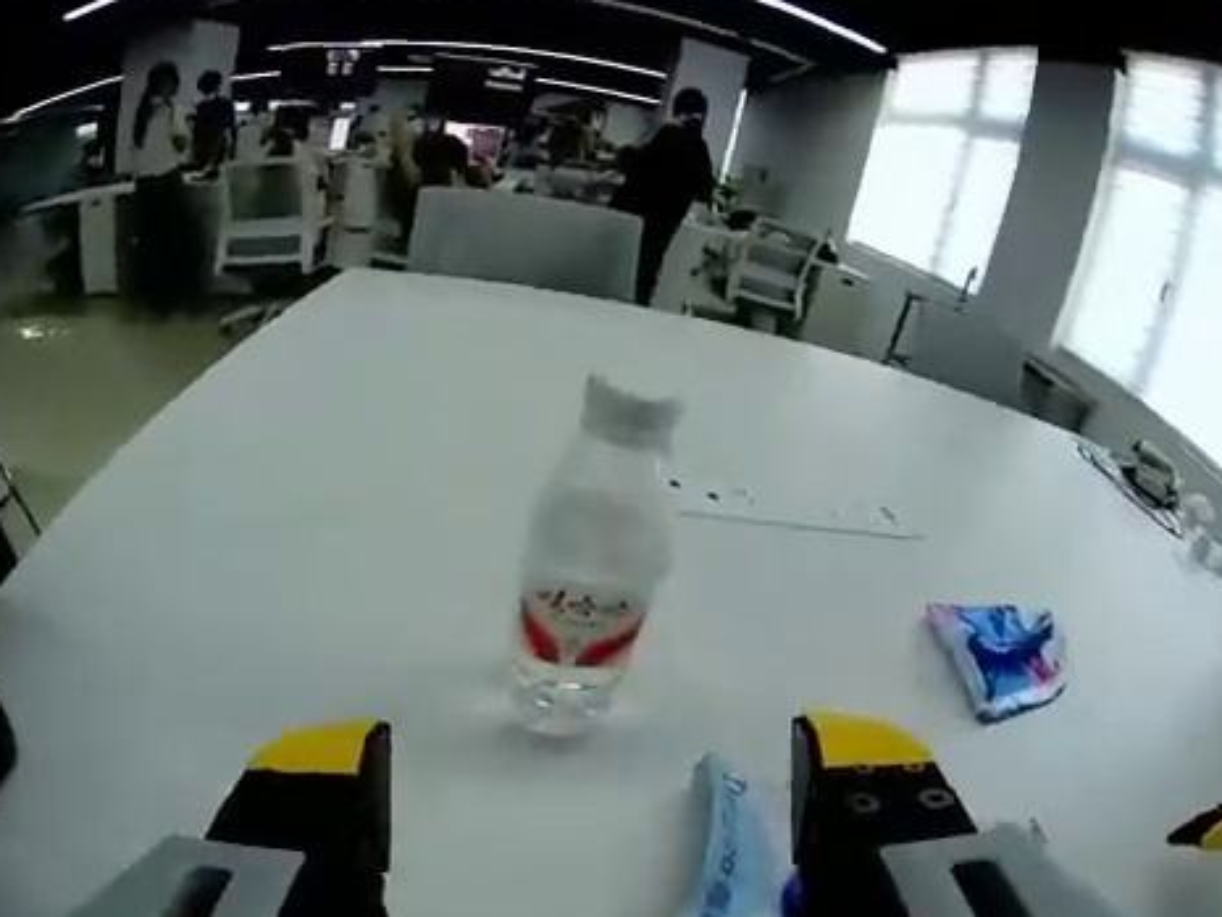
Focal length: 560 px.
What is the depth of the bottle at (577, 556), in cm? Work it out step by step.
Real size ~ 4.7 cm
Opposite edges: (529, 541), (657, 581)
Apparent size = sqrt((657 - 529)**2 + (581 - 541)**2) = 134 px
Depth = focal length * real size / apparent size = 560 * 4.7 / 134 = 19.6 cm
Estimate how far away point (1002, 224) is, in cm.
228.3
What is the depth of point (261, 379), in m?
0.481
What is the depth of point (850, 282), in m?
3.014
